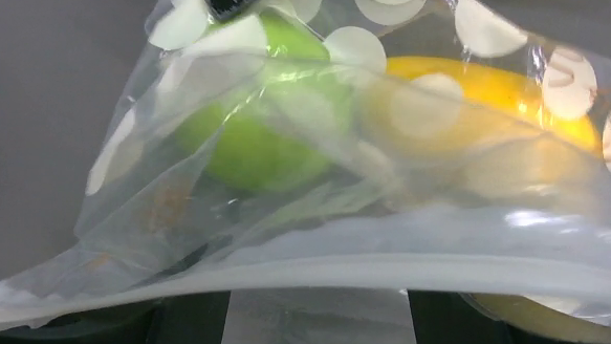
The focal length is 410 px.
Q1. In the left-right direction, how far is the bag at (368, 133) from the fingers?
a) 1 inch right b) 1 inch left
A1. a) 1 inch right

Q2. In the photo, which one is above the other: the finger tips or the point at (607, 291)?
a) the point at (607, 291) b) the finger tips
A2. b) the finger tips

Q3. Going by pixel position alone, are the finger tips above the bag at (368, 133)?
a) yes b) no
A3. b) no

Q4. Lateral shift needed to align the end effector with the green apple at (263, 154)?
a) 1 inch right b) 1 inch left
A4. b) 1 inch left

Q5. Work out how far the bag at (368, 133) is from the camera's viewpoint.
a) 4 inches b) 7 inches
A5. b) 7 inches

